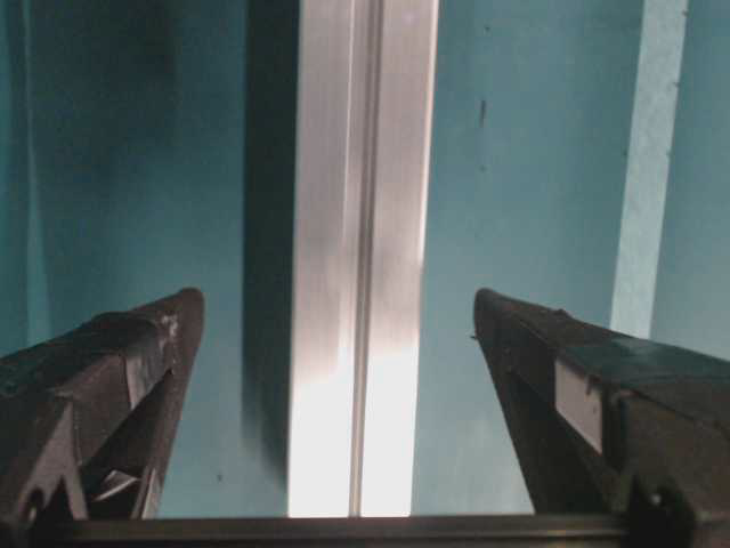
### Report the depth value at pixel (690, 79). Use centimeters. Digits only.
19.2

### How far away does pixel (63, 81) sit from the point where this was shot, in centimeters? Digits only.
19.5

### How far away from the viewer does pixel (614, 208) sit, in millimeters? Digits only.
201

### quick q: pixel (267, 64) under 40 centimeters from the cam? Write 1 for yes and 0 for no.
1

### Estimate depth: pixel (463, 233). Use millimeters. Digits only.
202

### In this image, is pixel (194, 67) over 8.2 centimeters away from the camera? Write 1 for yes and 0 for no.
1

